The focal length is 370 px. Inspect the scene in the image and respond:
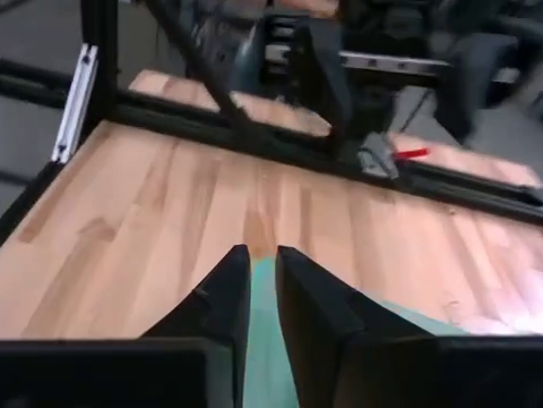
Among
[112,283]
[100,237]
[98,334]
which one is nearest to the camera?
[98,334]

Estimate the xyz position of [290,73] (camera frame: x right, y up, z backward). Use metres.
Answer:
(0.012, 0.092, -0.261)

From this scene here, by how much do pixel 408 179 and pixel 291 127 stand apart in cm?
19.9

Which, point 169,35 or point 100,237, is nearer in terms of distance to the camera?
point 100,237

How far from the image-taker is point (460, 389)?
0.038m

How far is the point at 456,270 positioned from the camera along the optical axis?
1.592 feet

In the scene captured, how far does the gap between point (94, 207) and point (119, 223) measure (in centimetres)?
3.7

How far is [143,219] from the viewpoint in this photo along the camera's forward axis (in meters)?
0.404

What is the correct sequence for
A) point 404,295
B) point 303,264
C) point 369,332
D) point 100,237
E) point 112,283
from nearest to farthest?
point 369,332
point 303,264
point 112,283
point 100,237
point 404,295

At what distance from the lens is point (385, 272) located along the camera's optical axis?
447mm

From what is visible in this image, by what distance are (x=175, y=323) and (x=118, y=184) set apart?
41.1cm

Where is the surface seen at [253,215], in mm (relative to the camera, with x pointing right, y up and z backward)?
(-23, -15, -458)

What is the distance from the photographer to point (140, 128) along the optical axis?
527 mm

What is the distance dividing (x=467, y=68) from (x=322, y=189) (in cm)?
31.0

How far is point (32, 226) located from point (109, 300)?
0.402 ft

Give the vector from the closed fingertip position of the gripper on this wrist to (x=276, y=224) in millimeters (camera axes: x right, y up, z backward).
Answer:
(5, -8, -347)

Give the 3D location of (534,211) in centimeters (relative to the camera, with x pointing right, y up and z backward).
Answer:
(40.4, -1.1, -61.0)

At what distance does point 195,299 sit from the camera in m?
0.072

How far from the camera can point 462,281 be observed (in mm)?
472

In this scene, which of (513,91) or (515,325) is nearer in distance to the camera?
(513,91)

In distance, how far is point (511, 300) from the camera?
471 millimetres

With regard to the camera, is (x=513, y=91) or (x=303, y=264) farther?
(x=513, y=91)

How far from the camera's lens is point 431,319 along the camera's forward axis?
411mm

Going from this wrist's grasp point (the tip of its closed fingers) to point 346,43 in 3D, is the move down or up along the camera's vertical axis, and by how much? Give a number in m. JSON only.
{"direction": "up", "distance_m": 0.129}

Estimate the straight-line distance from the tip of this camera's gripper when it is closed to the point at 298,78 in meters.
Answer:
0.182

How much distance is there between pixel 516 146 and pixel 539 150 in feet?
0.664

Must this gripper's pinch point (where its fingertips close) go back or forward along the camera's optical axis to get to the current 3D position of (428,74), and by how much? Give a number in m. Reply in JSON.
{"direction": "forward", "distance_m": 0.156}
